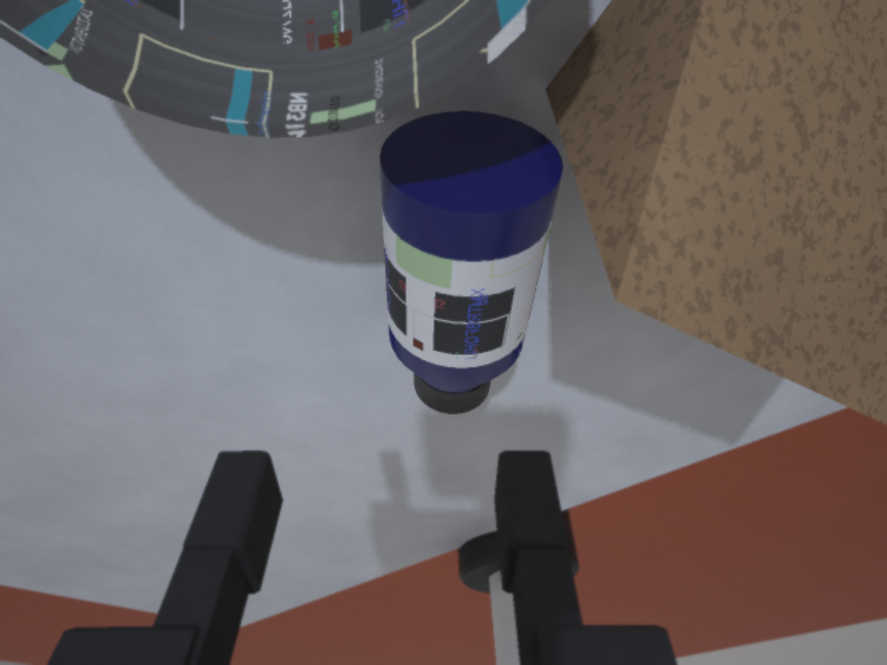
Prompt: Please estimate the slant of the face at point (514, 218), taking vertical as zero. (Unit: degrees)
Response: 67

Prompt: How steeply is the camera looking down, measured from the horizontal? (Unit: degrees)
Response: 41

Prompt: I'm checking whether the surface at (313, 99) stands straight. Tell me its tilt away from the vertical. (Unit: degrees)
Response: 12

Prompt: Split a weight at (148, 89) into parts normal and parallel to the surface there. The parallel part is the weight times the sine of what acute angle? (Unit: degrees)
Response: 84

